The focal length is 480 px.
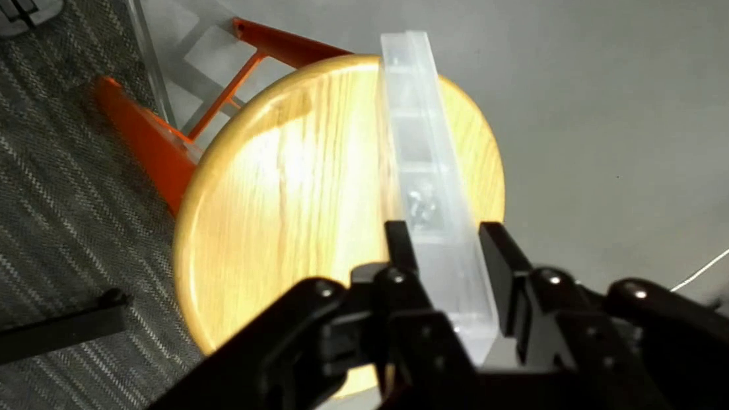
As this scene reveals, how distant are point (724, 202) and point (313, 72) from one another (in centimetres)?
224.1

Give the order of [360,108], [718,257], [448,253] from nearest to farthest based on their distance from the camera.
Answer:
[448,253] < [360,108] < [718,257]

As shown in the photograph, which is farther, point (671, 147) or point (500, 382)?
point (671, 147)

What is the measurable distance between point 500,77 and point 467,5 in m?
0.214

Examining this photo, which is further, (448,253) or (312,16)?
(312,16)

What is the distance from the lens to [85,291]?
945 mm

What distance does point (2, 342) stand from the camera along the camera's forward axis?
0.866m

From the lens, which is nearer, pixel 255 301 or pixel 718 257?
pixel 255 301

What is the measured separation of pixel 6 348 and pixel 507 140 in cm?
123.1

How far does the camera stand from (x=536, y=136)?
1.399 metres

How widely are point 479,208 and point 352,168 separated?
0.154 metres

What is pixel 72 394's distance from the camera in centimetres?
99.3

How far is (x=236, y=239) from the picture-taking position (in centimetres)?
36.9

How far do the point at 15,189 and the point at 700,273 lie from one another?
248.6 cm

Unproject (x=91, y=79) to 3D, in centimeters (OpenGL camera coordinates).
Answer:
(-47.6, 21.9, -83.9)

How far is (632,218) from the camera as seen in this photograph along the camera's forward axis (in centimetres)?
177.7

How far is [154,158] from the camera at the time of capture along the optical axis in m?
0.468

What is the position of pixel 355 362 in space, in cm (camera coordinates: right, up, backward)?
(-0.2, -3.9, -12.1)

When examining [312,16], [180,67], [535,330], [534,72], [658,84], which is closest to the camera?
[535,330]

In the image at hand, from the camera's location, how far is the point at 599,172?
1.589 meters

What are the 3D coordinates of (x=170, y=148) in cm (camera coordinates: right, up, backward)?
(-17.8, 5.2, -44.1)

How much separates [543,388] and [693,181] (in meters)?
2.119

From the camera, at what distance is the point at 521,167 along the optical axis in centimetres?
141.5
